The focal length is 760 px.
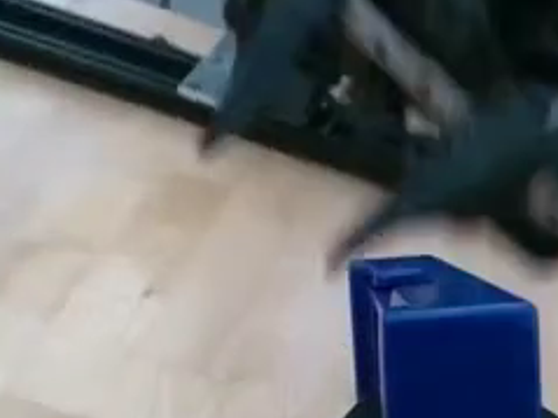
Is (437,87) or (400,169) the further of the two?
(400,169)

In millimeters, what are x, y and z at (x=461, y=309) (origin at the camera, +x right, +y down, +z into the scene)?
(18, 10, 74)

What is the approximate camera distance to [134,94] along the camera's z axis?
58.7cm

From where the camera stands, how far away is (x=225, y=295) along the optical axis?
440mm

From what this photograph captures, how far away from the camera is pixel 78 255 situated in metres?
0.44

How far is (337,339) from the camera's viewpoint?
1.405 feet

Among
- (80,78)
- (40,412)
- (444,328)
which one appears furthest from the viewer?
(80,78)

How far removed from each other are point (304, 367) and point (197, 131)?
236 mm

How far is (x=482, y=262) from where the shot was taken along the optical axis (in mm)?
522

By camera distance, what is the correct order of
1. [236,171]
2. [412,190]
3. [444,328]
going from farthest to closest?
[236,171] → [412,190] → [444,328]

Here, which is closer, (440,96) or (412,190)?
(412,190)

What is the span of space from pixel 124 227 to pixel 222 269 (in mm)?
65

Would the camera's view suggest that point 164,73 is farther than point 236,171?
Yes

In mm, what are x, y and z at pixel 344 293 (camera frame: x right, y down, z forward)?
(41, 52, 465)

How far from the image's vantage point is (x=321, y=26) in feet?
0.77

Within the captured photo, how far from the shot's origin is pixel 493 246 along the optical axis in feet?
1.78

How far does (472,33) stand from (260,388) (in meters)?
0.22

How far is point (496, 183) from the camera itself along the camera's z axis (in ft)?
0.75

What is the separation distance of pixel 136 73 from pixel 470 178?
16.28 inches

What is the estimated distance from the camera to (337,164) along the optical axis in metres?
0.58

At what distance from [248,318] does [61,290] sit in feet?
0.33

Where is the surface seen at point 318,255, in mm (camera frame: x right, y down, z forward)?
(27, 31, 489)

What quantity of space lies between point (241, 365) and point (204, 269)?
0.08m
